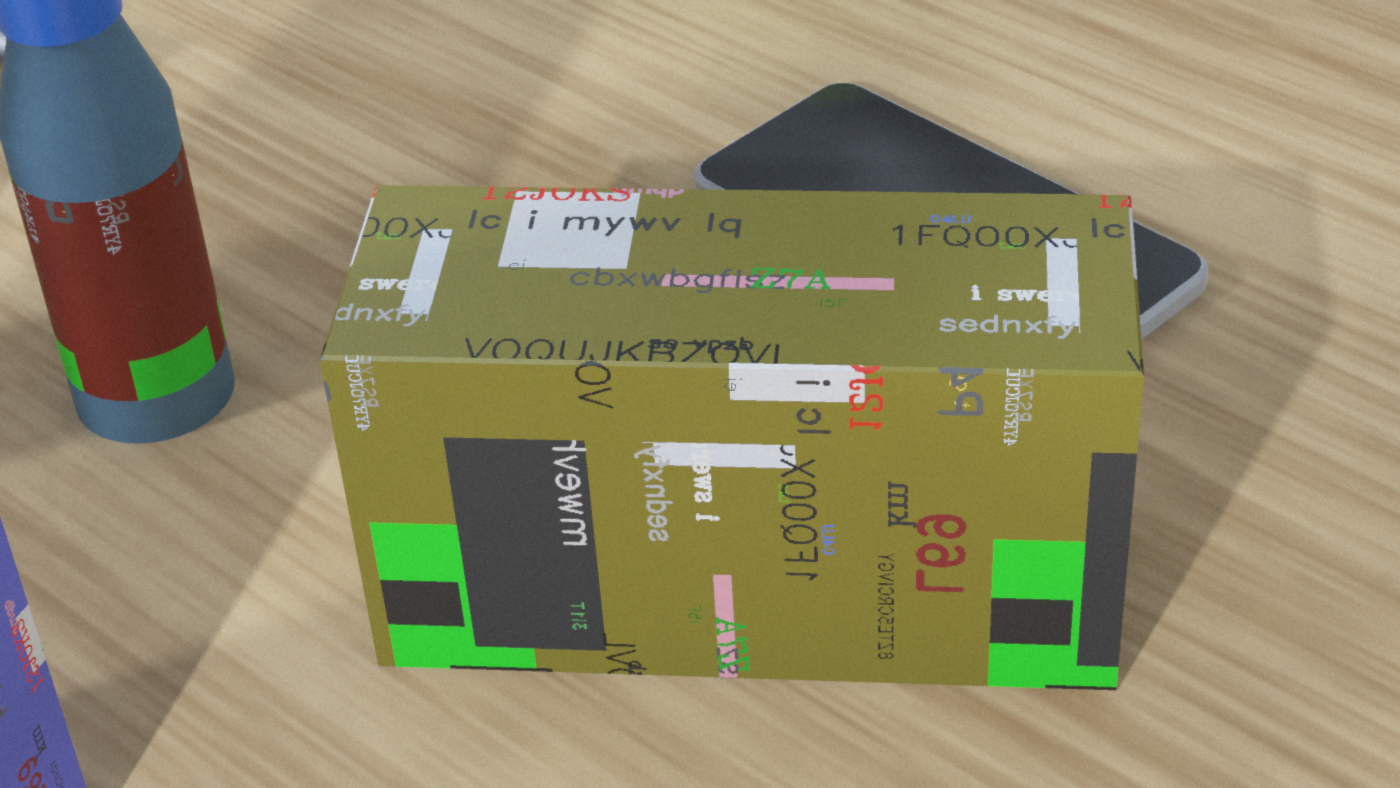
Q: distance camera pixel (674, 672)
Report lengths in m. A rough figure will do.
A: 0.58m
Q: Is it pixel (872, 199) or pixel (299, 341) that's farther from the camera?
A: Pixel (299, 341)
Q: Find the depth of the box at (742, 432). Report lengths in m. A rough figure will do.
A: 0.53m
